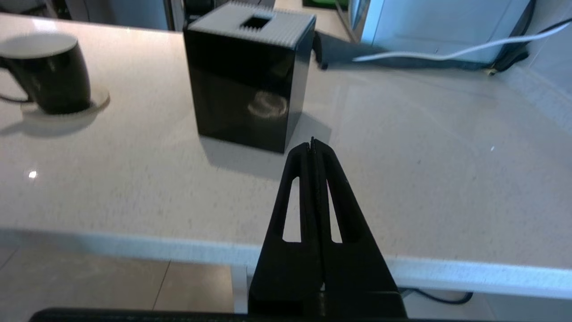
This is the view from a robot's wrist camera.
Prompt: For the cup near (49, 74) and the spot at pixel (469, 108), which is farther from the camera?
Response: The spot at pixel (469, 108)

Prompt: Estimate the depth separation of the spot at pixel (511, 69) relative to the spot at pixel (538, 168). Measure in millimeters. Roughly is fine.
Response: About 227 millimetres

Prompt: How far is the spot at pixel (490, 62) beyond the spot at pixel (484, 133) as seen from the camera, in millimeters? Roughly is fine.
Response: About 210 millimetres

